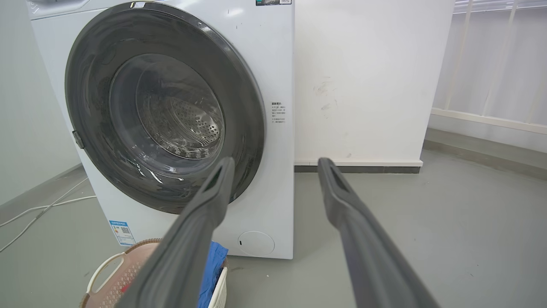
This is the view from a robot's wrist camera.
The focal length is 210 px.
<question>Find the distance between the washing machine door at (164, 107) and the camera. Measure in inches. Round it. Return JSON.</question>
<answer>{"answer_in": 21}</answer>
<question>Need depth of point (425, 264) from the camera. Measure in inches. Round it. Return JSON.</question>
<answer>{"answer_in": 25}</answer>
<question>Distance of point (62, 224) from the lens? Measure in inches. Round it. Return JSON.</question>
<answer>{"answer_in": 35}</answer>
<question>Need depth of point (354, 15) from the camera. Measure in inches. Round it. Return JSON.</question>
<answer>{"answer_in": 34}</answer>
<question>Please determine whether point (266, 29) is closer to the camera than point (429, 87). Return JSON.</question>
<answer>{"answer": true}</answer>
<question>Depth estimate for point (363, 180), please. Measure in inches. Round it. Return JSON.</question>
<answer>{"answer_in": 43}</answer>
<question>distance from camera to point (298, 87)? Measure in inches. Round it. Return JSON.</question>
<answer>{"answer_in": 41}</answer>
